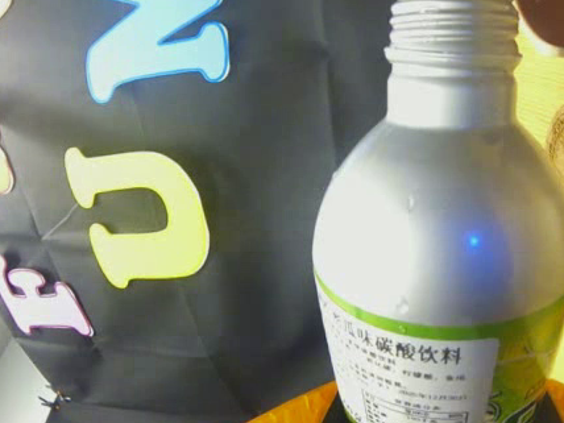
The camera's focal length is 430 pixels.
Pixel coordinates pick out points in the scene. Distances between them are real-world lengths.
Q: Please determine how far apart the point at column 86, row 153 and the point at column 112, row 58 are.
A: As the crow flies, the point at column 86, row 153 to the point at column 112, row 58 is 21.3 cm.
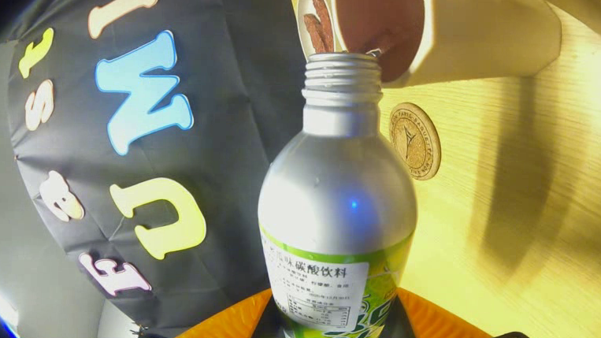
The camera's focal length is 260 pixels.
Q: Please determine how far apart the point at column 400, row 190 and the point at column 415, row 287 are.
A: As the crow flies, the point at column 400, row 190 to the point at column 415, row 287 is 44.0 cm.
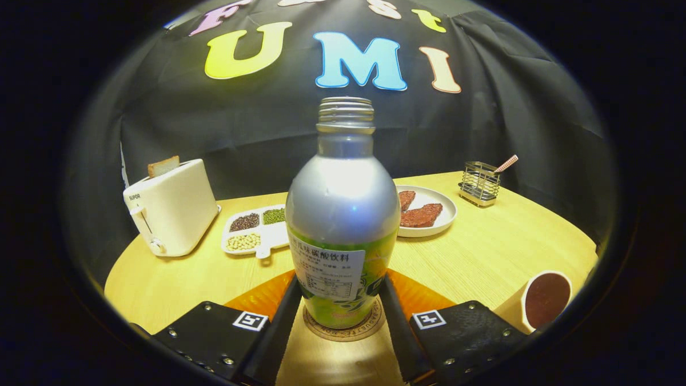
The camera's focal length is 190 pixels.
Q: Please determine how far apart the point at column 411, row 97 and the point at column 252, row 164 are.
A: As the crow flies, the point at column 411, row 97 to the point at column 252, row 164 is 60.7 cm.
